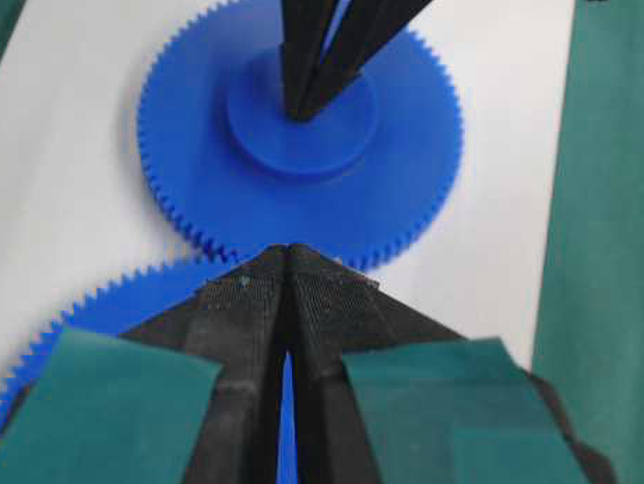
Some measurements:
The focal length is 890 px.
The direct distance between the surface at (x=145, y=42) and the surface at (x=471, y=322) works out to 18.6cm.
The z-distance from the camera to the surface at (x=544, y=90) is 40.1cm.
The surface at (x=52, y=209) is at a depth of 35.3cm.
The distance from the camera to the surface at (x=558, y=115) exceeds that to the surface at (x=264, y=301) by 28.4cm.
